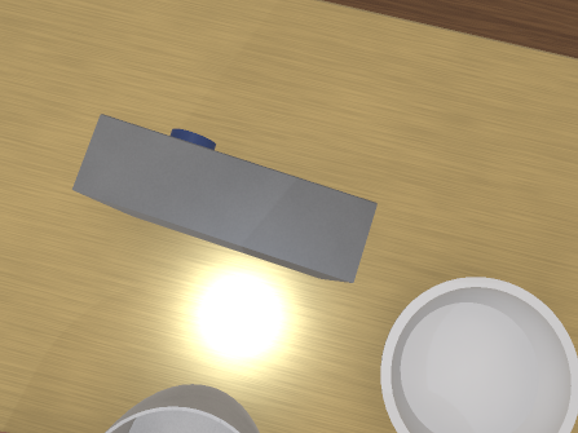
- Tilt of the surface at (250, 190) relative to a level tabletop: 0°
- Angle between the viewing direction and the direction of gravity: 6°
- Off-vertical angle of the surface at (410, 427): 30°
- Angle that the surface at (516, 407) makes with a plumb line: 90°
